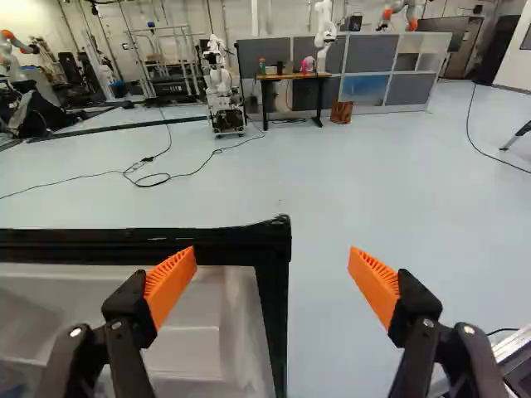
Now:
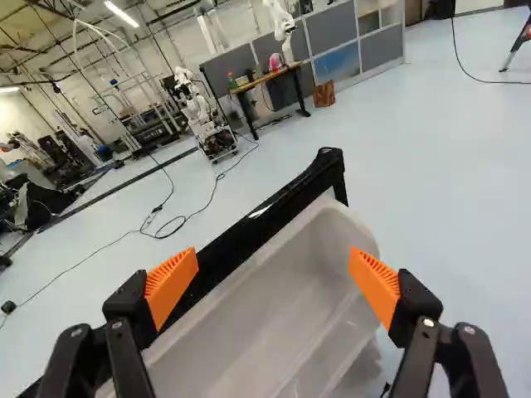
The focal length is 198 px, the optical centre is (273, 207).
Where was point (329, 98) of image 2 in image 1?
[345, 117]
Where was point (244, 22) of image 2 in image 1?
[296, 16]
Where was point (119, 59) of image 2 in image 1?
[164, 4]
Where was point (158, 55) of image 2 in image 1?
[204, 14]
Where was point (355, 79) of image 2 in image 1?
[375, 108]
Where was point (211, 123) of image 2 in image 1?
[228, 98]
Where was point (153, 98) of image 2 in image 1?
[184, 54]
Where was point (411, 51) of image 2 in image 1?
[436, 103]
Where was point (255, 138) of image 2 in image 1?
[264, 129]
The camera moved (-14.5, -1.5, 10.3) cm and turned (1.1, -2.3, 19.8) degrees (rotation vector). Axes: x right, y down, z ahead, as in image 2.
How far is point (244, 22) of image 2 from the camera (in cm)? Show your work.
Same point in image 1: (296, 16)
Lens distortion: small
Corrected for the turn = (296, 16) rotated by (-1.1, 2.3, -19.8) degrees = (239, 25)
Disparity in x = 239 - 244 = -5 px, too small to triangulate
Depth ≈ 599.6 cm
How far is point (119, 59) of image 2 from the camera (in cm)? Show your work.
Same point in image 1: (164, 4)
Lens distortion: too large to triangulate
Depth ≈ 542.6 cm
